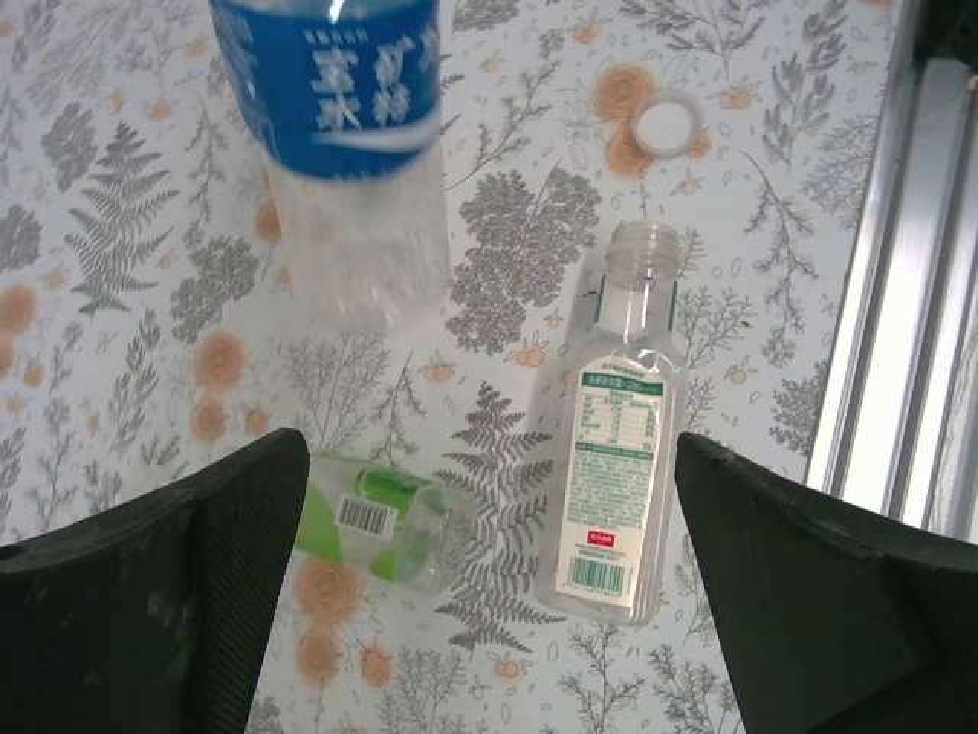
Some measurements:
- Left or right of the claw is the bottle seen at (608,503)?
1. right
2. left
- 1. right
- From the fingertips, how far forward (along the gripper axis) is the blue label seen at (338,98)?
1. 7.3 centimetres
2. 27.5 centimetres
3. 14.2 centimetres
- 1. 7.3 centimetres
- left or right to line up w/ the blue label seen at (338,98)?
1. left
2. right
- 1. left
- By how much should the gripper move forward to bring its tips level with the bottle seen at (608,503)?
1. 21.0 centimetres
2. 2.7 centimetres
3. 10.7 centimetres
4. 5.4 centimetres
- 4. 5.4 centimetres
